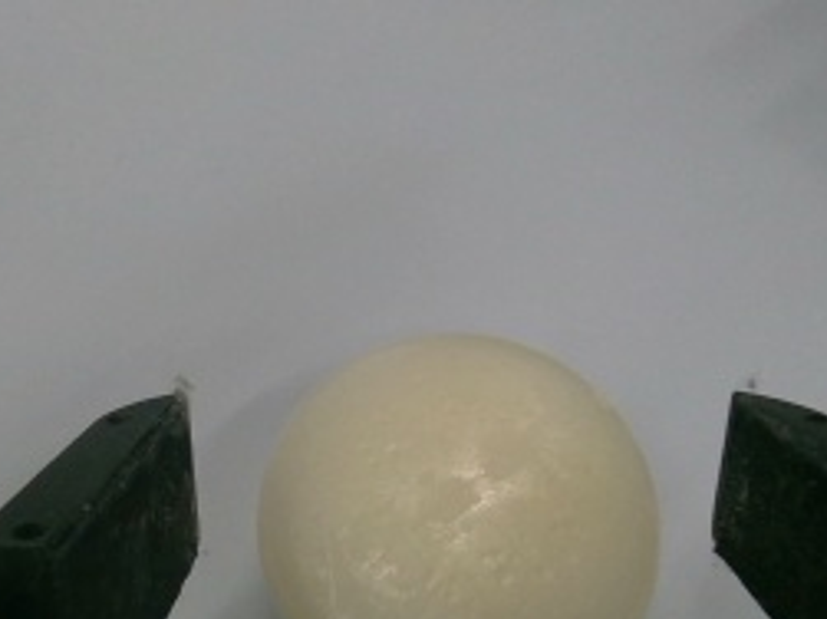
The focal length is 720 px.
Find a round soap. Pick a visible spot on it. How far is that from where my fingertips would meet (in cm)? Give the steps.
Where the fingertips would meet: at (443, 443), depth: about 11.4 cm
Round soap: at (462, 515), depth: about 11.1 cm
Forward = object depth - fingertip depth = 11.1 - 11.4 = -0.3 cm
Right of the fingertips: about 0.3 cm
Down from the fingertips: about 1.1 cm
Total distance = sqrt(forward^2 + right^2 + down^2) = sqrt((-0.3)^2 + 0.3^2 + 1.1^2) = 1.2 cm
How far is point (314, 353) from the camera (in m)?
0.17
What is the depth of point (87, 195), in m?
0.19
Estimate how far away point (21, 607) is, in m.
0.07
